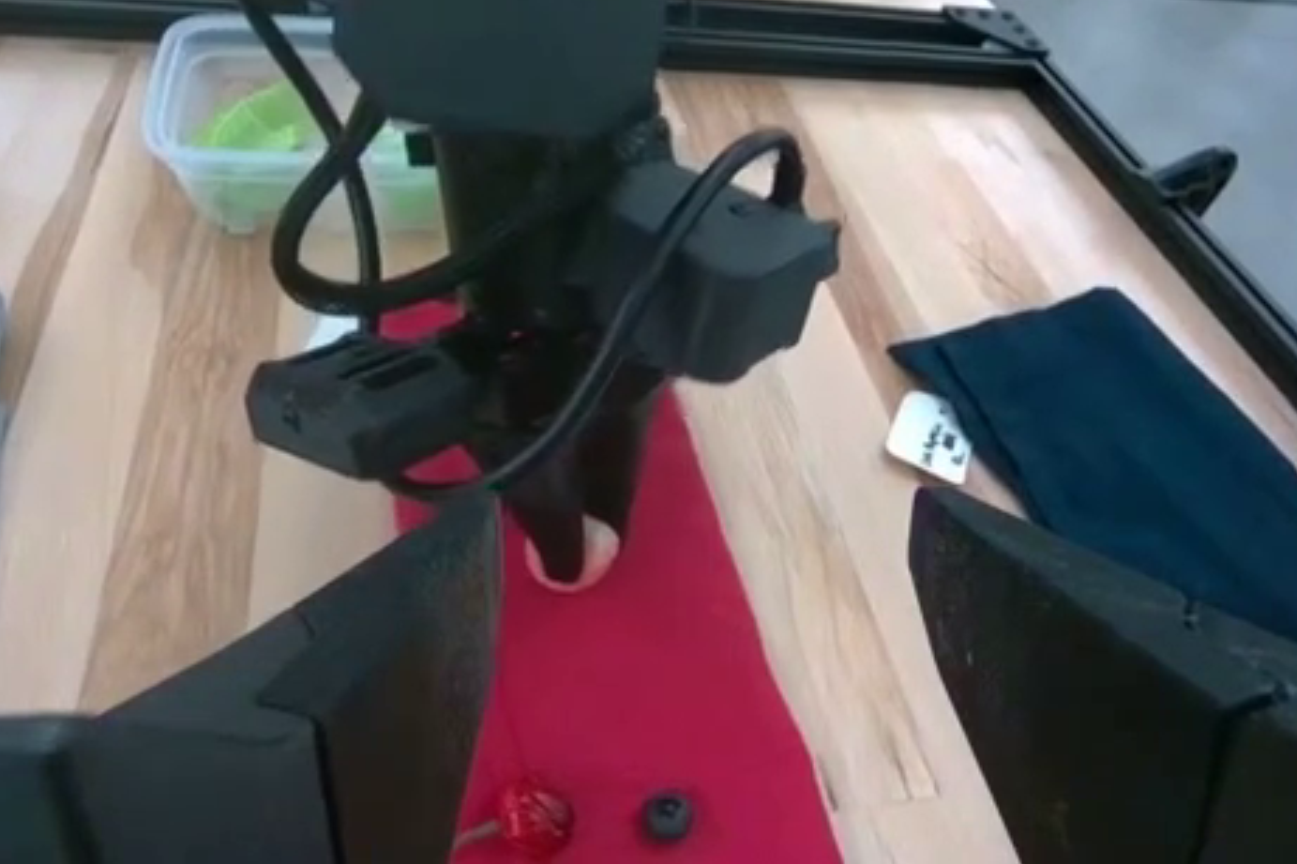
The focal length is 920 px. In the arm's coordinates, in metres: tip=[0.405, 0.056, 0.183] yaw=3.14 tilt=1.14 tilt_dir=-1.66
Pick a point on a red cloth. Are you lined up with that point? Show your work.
Red cloth: pixel (634, 702)
Where the gripper would land if lowered straight down: below the picture
Error right in the picture ≈ 0.028 m
Error up in the picture ≈ 0.063 m
Picture right, in the arm's axes = (cos(yaw), sin(yaw)) = (cos(3.14), sin(3.14)) = (-1.000, 0.002)
Picture up, in the arm's axes = (-sin(yaw), cos(yaw)) = (-0.002, -1.000)
Move = error right * picture right + error up * picture up = 0.028 * (-1.000, 0.002) + 0.063 * (-0.002, -1.000) = (-0.028, -0.063) m
New position = tip + move = (0.405, 0.056) + (-0.028, -0.063) = (0.377, -0.007) m
Distance to move = sqrt((-0.028)^2 + (-0.063)^2) = 0.069 m
Lined up (within 0.02 m)? 0.069 >= 0.02, so no
